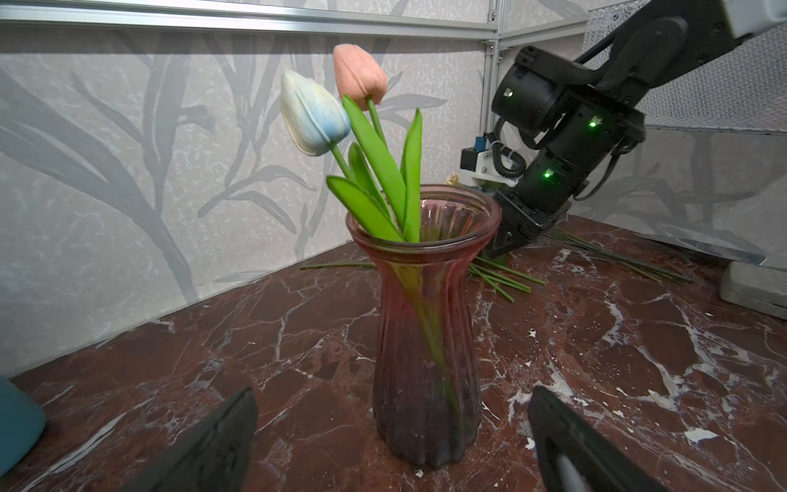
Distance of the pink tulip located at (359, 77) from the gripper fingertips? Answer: 17.4 centimetres, roughly.
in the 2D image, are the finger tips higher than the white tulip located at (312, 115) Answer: No.
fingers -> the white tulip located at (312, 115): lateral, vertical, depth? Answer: 4.3 centimetres to the left, 7.9 centimetres up and 10.2 centimetres forward to reach the white tulip located at (312, 115).
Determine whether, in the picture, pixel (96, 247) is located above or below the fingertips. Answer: Pixel (96, 247) appears above the fingertips in the picture.
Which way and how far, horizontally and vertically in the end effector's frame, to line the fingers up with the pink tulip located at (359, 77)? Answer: In the tool frame, pointing the fingers straight at the pink tulip located at (359, 77) calls for a shift of 2.1 centimetres to the left and 9.8 centimetres up.
